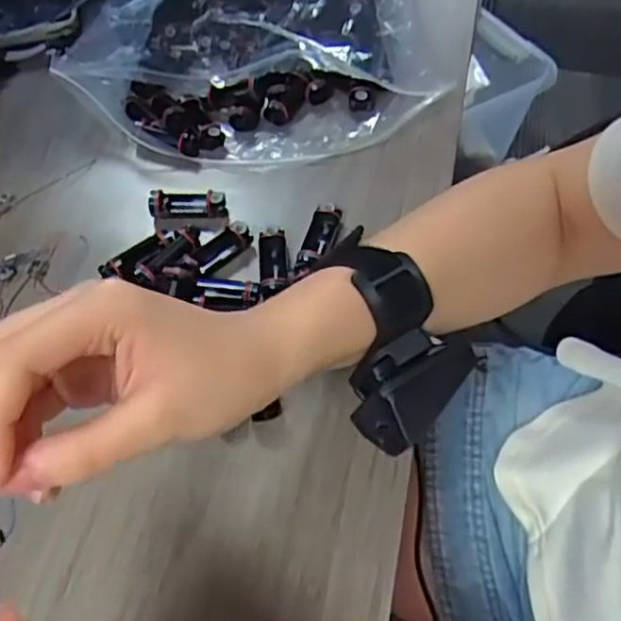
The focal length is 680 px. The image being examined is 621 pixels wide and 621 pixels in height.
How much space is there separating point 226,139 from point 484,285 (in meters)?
0.214

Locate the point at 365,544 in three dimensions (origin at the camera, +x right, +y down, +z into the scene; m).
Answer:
(0.025, 0.107, 0.334)

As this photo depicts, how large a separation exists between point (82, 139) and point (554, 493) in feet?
1.284

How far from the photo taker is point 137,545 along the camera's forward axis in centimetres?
33.1

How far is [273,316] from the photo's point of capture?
0.293 m

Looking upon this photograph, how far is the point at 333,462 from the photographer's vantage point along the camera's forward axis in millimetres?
352

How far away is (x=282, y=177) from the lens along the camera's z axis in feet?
1.493

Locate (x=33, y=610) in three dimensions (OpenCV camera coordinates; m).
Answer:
(-0.123, 0.131, 0.309)

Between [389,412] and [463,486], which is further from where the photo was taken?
[463,486]

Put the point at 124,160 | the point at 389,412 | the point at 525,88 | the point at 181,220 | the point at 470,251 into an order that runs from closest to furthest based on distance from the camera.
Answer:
1. the point at 389,412
2. the point at 470,251
3. the point at 181,220
4. the point at 124,160
5. the point at 525,88

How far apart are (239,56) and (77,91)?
124 mm

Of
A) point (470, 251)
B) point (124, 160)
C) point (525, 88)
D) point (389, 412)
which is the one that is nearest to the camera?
point (389, 412)

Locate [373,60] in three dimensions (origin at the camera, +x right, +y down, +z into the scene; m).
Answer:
(0.045, -0.176, 0.465)

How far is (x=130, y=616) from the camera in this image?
32.1 cm

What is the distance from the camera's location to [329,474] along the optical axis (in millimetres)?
350

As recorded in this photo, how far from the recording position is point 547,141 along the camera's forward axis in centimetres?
168.6

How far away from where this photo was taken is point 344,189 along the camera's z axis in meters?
0.457

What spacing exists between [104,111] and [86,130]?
0.020m

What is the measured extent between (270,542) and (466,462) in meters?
0.207

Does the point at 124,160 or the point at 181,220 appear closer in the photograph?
the point at 181,220

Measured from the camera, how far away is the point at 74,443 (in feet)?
0.732

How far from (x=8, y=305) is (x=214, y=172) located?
15.7 cm

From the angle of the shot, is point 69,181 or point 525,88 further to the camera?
point 525,88
